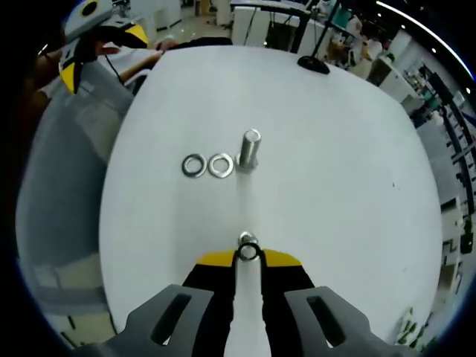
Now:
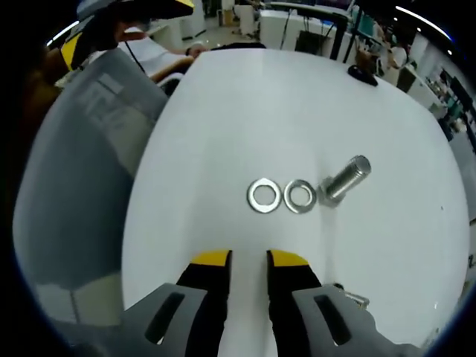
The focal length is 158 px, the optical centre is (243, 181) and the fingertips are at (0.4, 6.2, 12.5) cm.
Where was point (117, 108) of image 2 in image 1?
[89, 103]
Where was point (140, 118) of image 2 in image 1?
[110, 113]
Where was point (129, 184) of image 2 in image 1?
[102, 170]
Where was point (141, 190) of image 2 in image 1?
[114, 176]
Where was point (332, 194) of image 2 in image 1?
[243, 162]
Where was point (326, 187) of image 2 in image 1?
[239, 157]
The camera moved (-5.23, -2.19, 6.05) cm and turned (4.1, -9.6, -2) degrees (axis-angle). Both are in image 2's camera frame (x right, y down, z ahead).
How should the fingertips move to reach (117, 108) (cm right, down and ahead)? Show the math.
Same point in image 1: (89, 103)
Lens distortion: too large to triangulate
Estimated depth ≈ 16.4 cm
Right of the camera ≈ -19.5 cm
Down from the camera ≈ -11.2 cm
Offset = (right, down, depth) - fingertips = (-19.5, -11.2, 16.4) - (0.4, 6.2, 12.5) = (-19.9, -17.4, 3.9) cm
Is that point where the fingertips would close? no
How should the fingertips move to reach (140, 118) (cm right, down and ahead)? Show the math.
Same point in image 1: (110, 113)
Lens distortion: too large to triangulate
Estimated depth ≈ 20.8 cm
Right of the camera ≈ -17.4 cm
Down from the camera ≈ -10.6 cm
Offset = (right, down, depth) - fingertips = (-17.4, -10.6, 20.8) - (0.4, 6.2, 12.5) = (-17.8, -16.8, 8.3) cm
Is that point where the fingertips would close? no
